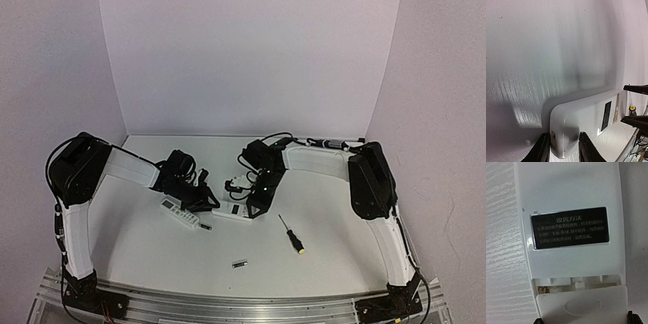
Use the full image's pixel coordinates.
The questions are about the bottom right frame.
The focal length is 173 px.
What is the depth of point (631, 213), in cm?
9.7
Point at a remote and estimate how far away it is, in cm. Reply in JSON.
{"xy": [568, 183], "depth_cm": 7.8}
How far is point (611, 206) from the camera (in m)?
0.08
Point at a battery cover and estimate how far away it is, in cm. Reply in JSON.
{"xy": [582, 311], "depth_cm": 8.6}
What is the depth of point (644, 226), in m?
0.10
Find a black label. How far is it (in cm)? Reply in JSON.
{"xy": [570, 227], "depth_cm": 8.2}
